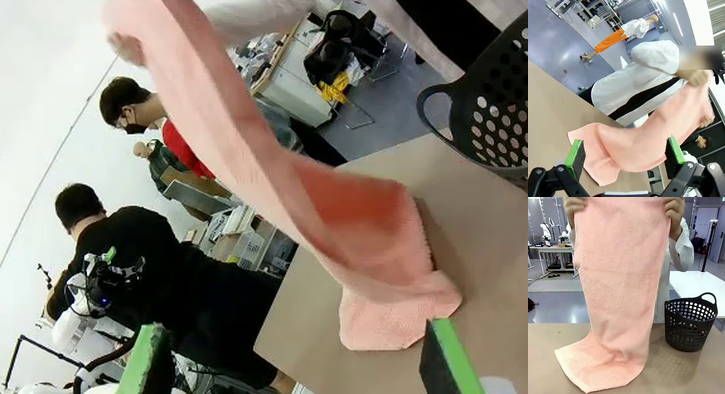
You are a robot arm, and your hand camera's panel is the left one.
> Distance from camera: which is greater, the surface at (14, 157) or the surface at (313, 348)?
The surface at (14, 157).
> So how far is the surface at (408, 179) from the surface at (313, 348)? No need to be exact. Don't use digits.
Forty-one centimetres.
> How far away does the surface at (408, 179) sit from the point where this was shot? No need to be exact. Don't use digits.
Ninety-two centimetres.
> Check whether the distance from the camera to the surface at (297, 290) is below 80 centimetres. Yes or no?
No.
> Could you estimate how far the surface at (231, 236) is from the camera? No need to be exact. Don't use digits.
Two hundred ninety-two centimetres.
